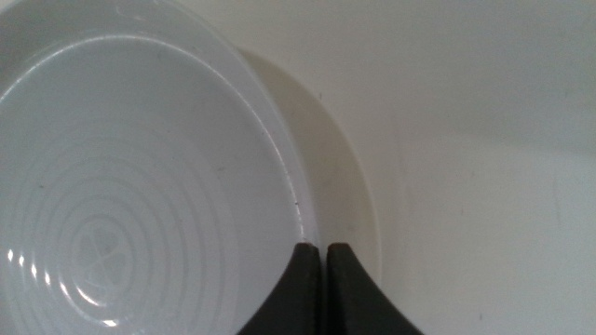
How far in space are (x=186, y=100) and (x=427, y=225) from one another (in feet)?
0.341

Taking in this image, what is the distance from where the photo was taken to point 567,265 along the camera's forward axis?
15.7cm

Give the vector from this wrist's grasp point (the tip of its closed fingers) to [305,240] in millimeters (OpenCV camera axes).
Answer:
(-4, -7, 22)

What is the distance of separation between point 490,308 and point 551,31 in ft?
0.359

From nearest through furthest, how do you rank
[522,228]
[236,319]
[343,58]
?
[236,319] → [522,228] → [343,58]

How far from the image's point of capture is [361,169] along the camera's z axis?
177 millimetres

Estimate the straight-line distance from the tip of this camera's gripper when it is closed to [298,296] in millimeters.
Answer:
32

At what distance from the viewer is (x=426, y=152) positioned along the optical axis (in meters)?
0.171

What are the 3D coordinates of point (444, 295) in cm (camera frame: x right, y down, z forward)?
(5.7, 5.0, 16.5)

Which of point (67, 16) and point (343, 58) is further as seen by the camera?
point (343, 58)

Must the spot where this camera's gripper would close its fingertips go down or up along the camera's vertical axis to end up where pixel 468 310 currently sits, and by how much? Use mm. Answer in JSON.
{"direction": "down", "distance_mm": 24}

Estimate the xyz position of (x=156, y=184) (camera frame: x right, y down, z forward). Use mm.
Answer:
(-48, 6, 143)

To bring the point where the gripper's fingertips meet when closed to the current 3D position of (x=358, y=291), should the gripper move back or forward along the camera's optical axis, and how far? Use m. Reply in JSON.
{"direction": "back", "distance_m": 0.029}

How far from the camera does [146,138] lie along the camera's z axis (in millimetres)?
144

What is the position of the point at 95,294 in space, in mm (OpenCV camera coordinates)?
(-71, 45, 149)

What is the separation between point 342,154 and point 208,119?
0.204ft

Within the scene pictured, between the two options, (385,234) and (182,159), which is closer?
(182,159)

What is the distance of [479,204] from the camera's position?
164 millimetres

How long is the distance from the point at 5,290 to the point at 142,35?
0.342 ft

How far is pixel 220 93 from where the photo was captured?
0.460ft

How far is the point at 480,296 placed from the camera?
16.2 cm

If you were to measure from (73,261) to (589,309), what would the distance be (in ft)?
0.616

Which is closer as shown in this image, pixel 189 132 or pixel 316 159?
pixel 189 132

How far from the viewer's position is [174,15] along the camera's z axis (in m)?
0.190

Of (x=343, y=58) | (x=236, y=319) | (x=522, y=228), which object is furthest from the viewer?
(x=343, y=58)

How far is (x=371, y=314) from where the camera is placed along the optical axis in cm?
8.0

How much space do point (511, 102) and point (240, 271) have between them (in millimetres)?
121
